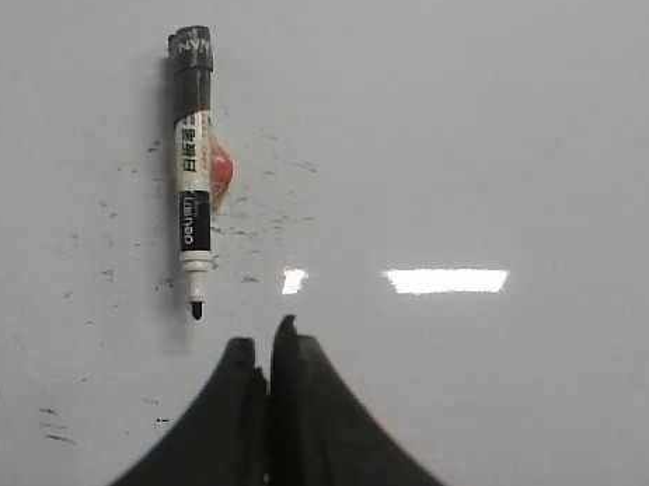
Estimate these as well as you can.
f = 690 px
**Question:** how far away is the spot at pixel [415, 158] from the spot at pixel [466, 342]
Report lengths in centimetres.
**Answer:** About 9.5 cm

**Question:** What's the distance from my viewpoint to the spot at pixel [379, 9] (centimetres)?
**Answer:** About 36.2 cm

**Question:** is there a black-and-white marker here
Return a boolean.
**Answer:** True

